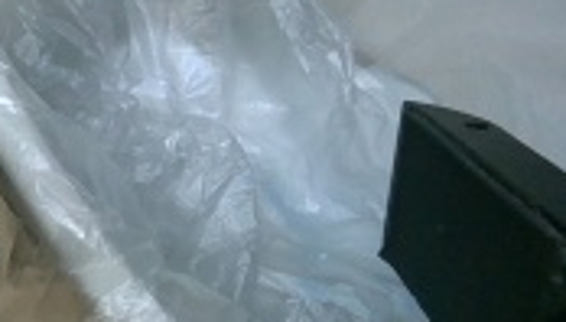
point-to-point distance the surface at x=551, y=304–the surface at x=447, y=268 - 18 millimetres
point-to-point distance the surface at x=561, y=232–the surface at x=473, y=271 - 14 millimetres
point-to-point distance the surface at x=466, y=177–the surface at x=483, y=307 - 16 millimetres
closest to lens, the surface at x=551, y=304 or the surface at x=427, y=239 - the surface at x=551, y=304
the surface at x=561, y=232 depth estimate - 80 millimetres
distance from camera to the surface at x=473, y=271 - 92 millimetres
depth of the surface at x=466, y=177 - 92 millimetres
